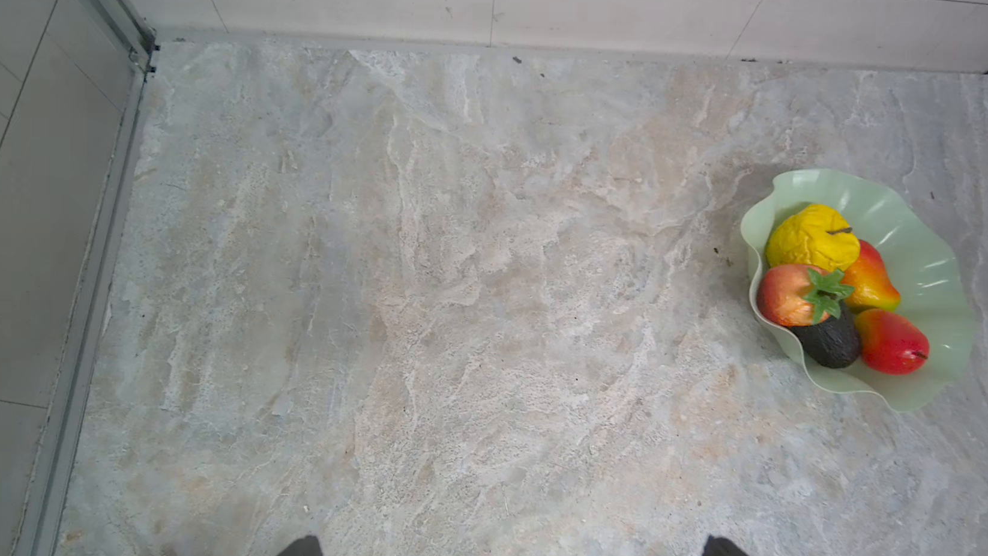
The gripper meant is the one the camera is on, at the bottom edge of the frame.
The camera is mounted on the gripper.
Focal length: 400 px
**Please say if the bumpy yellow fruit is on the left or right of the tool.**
Pretty sure it's right.

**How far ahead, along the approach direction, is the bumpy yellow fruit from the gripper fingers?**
Looks like 324 millimetres.

